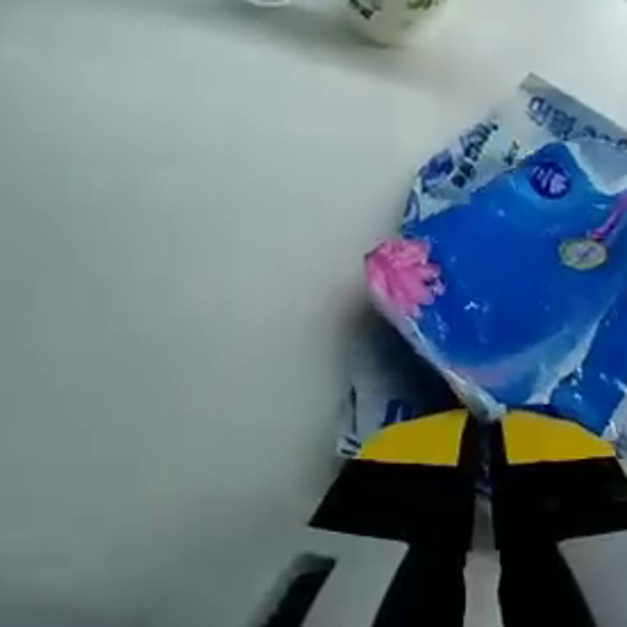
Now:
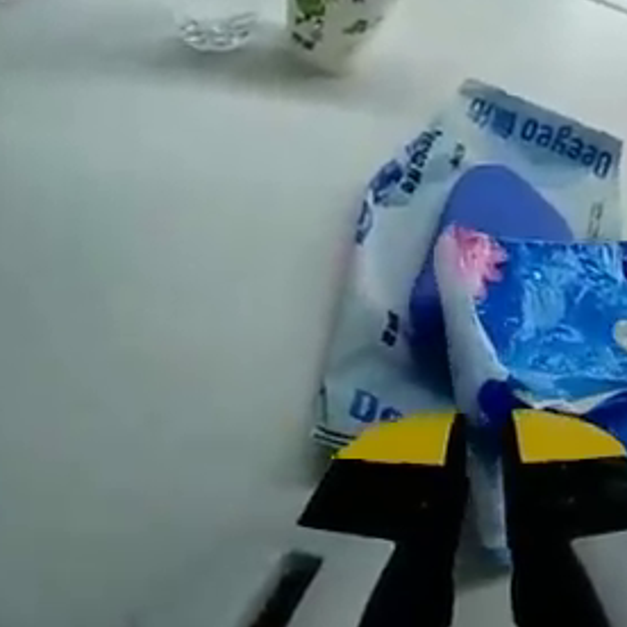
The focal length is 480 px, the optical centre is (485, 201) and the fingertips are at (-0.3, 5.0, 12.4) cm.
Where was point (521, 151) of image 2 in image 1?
[576, 157]
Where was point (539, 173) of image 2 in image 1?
[592, 183]
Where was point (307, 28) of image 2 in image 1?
out of view
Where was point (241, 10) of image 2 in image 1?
out of view
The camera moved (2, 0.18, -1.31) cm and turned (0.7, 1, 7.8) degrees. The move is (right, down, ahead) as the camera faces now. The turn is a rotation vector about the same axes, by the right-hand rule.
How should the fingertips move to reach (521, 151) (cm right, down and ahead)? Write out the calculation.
Match in image 1: (576, 157)
Lens distortion: small
With the camera's turn undone = (576, 157) rotated by (-0.7, -1, -7.8) degrees = (561, 152)
Disparity in x = 561 - 521 = 40 px
Pixels from centre = 561 - 485 = 76 px
Depth = (focal length * move right - pixels from centre * move ahead) / disparity = (480 * 2 - 76 * (-1.31)) / 40 = (960 - (-99.56)) / 40 = 1059.56 / 40 = 26.5 cm
Right of the camera = (x - centre x) * depth / focal length = (521 - 485) * 26.5 / 480 = 2.0 cm
Down from the camera = (y - centre y) * depth / focal length = (151 - 201) * 26.5 / 480 = -2.8 cm
Offset = (right, down, depth) - fingertips = (2.0, -2.8, 26.5) - (-0.3, 5.0, 12.4) = (2.3, -7.8, 14.1) cm
Is that point where the fingertips would close? no
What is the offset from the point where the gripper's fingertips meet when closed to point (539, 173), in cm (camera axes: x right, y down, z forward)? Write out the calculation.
Match in image 1: (592, 183)
Lens distortion: small
With the camera's turn undone = (592, 183) rotated by (-0.7, -1, -7.8) degrees = (580, 175)
Disparity in x = 580 - 539 = 41 px
Pixels from centre = 580 - 485 = 95 px
Depth = (focal length * move right - pixels from centre * move ahead) / disparity = (480 * 2 - 95 * (-1.31)) / 41 = (960 - (-124.45)) / 41 = 1084.45 / 41 = 26.5 cm
Right of the camera = (x - centre x) * depth / focal length = (539 - 485) * 26.5 / 480 = 3.0 cm
Down from the camera = (y - centre y) * depth / focal length = (173 - 201) * 26.5 / 480 = -1.5 cm
Offset = (right, down, depth) - fingertips = (3.0, -1.5, 26.5) - (-0.3, 5.0, 12.4) = (3.3, -6.5, 14.1) cm
Is that point where the fingertips would close? no
